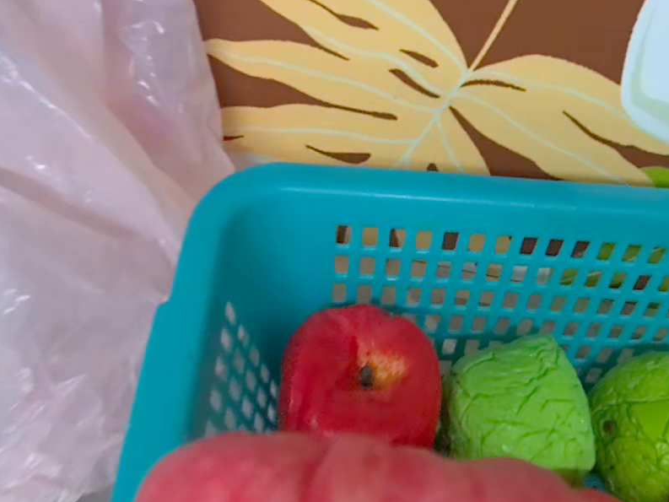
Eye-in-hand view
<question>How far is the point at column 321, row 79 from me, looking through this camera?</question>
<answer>11 inches</answer>
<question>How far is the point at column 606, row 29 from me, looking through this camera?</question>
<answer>10 inches</answer>
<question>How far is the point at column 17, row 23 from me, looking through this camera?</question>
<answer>8 inches</answer>
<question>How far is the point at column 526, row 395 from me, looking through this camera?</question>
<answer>8 inches</answer>
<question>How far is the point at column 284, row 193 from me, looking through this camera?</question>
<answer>8 inches</answer>
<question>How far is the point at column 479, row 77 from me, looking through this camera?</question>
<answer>11 inches</answer>
